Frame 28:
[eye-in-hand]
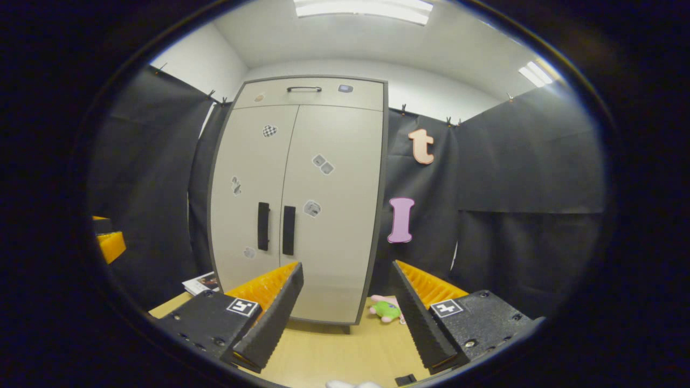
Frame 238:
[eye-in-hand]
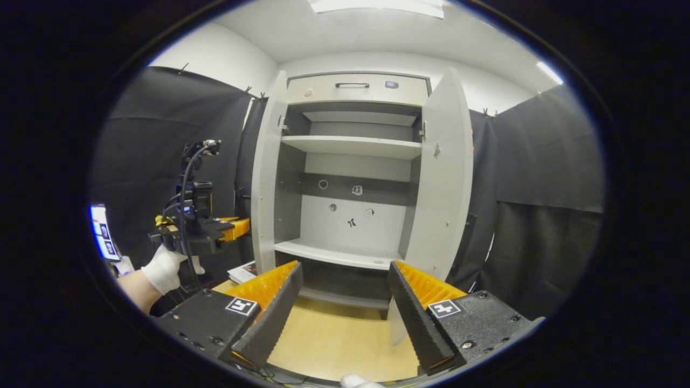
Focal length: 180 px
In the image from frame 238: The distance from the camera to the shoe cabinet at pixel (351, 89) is 490mm.
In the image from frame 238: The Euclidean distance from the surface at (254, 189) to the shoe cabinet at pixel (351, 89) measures 493mm.
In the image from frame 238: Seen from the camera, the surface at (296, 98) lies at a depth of 519mm.
